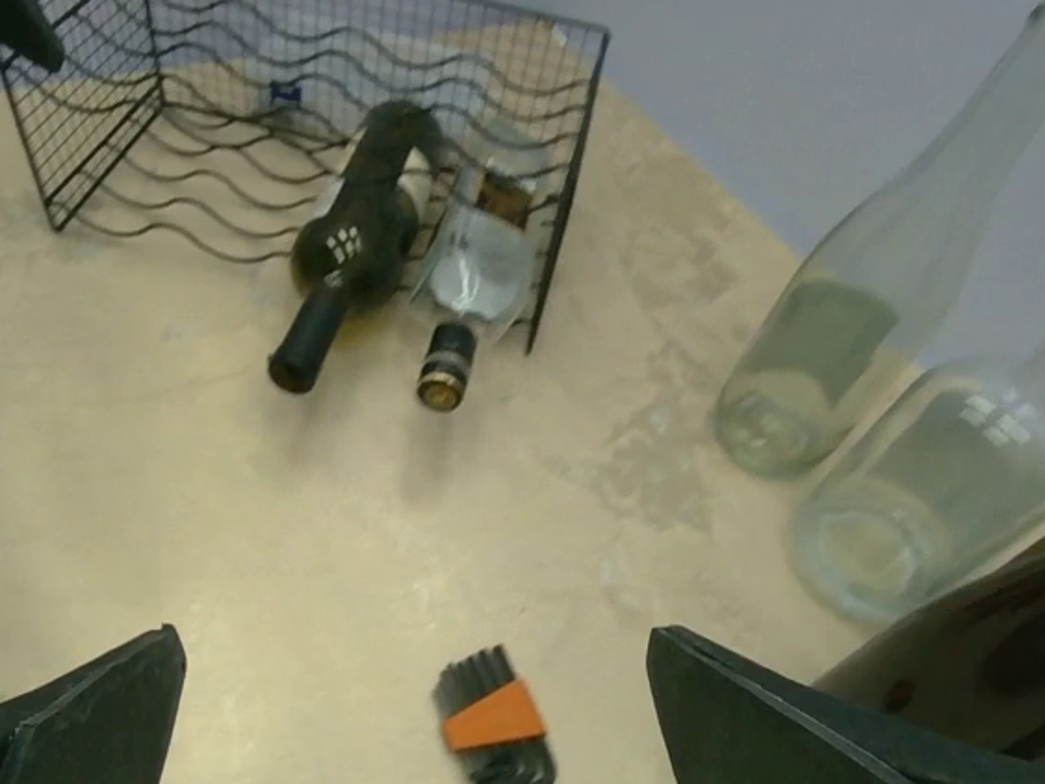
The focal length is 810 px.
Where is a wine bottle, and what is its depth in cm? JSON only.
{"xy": [476, 277], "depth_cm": 54.9}
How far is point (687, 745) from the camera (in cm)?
12.5
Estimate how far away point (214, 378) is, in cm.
56.0
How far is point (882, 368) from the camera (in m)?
0.464
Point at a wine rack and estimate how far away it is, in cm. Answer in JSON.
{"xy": [214, 90], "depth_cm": 78.4}
